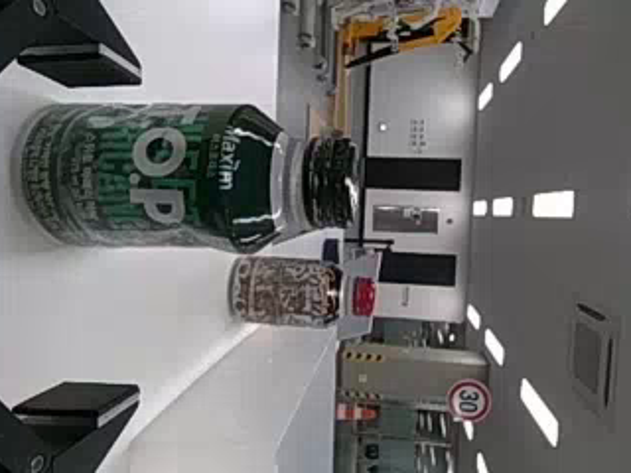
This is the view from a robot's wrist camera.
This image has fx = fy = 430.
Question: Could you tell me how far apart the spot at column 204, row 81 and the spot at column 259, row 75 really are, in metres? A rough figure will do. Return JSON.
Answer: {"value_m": 0.14}

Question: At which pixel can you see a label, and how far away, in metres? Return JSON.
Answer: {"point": [158, 178], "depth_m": 0.16}

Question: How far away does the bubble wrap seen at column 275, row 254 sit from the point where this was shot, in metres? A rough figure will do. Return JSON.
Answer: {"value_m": null}

